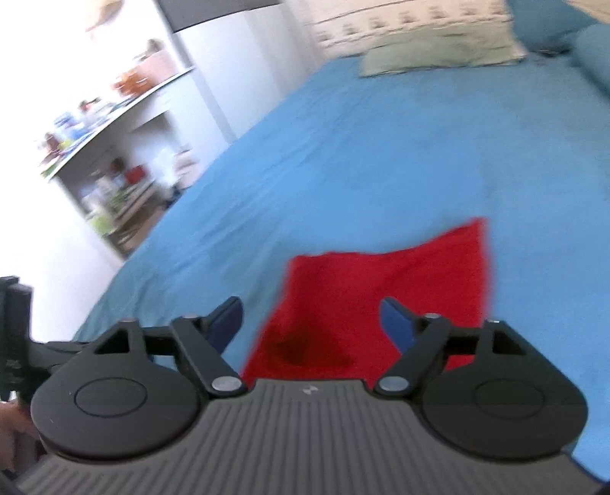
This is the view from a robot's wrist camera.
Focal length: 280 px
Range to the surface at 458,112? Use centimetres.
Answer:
57.1 cm
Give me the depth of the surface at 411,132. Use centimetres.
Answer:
57.2 cm
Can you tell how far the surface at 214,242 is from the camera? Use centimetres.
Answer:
52.6 cm
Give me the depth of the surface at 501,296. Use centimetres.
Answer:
26.4 cm
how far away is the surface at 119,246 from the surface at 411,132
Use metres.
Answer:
1.199 m
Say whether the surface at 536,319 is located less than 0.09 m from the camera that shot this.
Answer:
No
